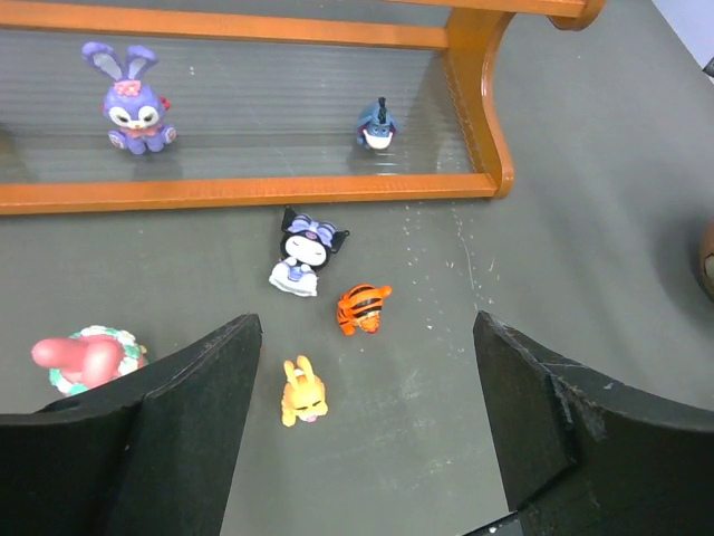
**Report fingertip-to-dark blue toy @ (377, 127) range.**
0.218 m

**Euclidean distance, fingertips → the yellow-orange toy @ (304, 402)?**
0.116 m

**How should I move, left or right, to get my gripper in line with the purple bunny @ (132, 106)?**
left

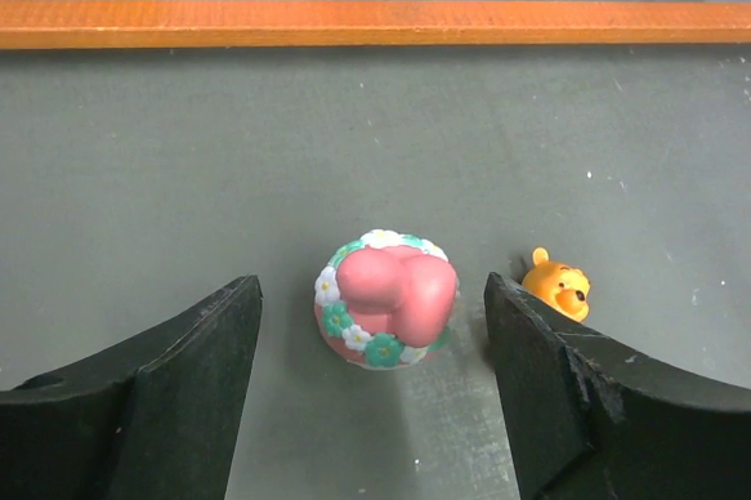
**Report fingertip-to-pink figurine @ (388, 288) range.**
0.028 m

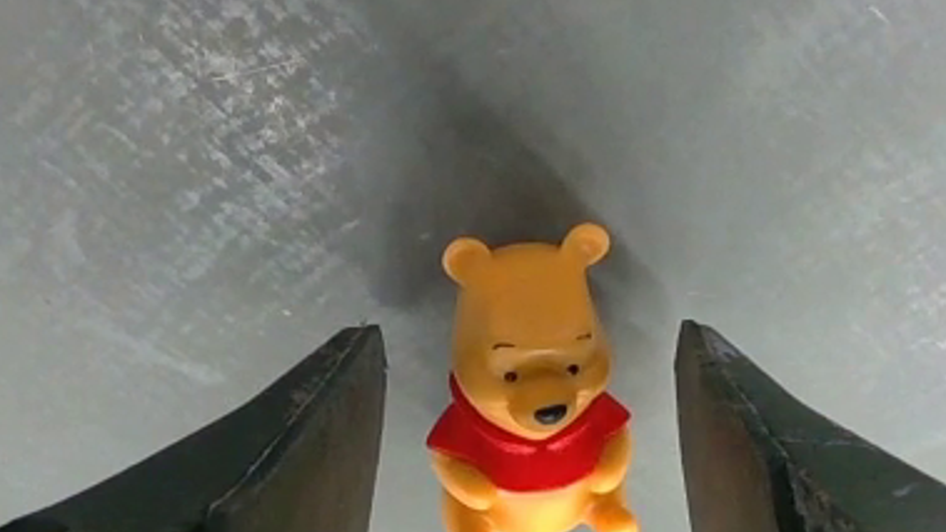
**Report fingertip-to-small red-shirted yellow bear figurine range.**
0.014 m

